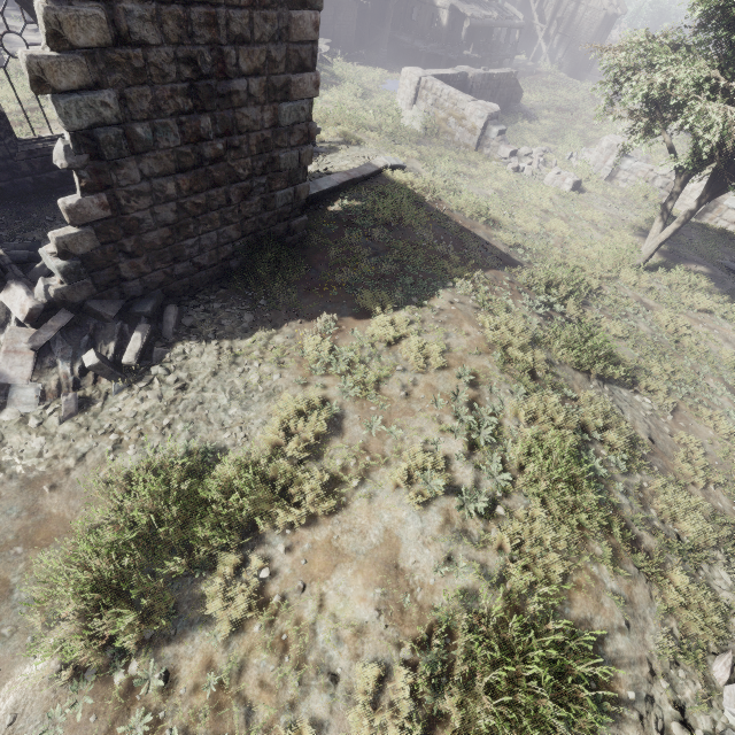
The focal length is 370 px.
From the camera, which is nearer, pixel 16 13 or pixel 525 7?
pixel 16 13

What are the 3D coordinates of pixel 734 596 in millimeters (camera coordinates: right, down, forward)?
(4817, 3008, 4824)

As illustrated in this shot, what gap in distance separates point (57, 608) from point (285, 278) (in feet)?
21.3

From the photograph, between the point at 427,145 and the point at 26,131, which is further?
the point at 427,145

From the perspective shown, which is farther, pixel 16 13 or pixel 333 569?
pixel 16 13

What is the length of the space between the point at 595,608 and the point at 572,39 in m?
63.1

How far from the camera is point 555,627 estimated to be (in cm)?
392

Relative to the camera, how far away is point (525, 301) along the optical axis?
8727mm

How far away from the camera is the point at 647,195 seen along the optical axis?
18.9 m

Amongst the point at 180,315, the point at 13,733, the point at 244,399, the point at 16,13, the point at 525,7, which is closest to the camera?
the point at 13,733

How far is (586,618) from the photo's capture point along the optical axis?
13.0 feet

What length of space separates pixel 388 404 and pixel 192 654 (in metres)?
3.92

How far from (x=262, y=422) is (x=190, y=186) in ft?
14.1

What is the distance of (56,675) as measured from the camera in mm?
3498

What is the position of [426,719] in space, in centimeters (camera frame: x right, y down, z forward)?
(55, 330, 344)

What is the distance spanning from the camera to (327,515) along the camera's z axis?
4.86 m

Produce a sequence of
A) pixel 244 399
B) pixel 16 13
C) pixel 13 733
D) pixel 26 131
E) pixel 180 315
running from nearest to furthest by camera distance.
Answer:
pixel 13 733
pixel 244 399
pixel 180 315
pixel 26 131
pixel 16 13

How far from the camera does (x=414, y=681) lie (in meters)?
3.69

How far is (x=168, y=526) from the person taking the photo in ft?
14.5

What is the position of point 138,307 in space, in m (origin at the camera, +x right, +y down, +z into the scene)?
(-4.28, -1.13, 6.87)

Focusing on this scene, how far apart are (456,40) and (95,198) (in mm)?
42078

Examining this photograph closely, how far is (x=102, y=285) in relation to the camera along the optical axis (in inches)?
249

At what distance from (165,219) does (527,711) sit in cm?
823
